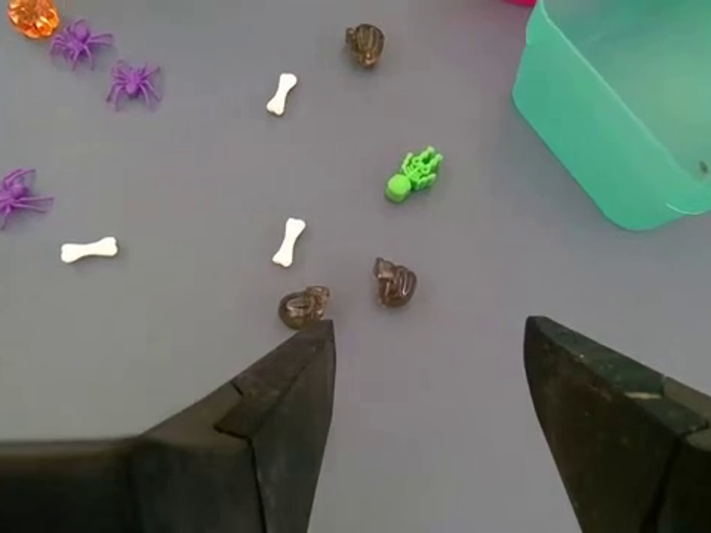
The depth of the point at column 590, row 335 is 9.1 inches.
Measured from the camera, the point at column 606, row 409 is 2.8 inches away.
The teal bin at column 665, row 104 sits 10.7 inches from the camera.
